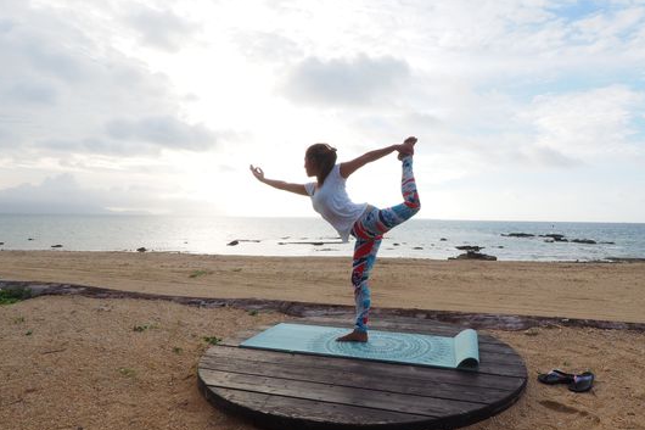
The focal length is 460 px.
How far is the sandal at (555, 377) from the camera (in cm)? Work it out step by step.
Opposite edges: (537, 377), (574, 377)
Real size ~ 37.4 cm
Size in the image = 574 - 537 = 37 px
Depth = focal length * real size / size in the image = 460 * 37.4 / 37 = 465.0 cm
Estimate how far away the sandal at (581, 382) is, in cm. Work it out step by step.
Opposite edges: (568, 383), (593, 383)
Real size ~ 23.9 cm
Size in the image = 593 - 568 = 25 px
Depth = focal length * real size / size in the image = 460 * 23.9 / 25 = 439.8 cm
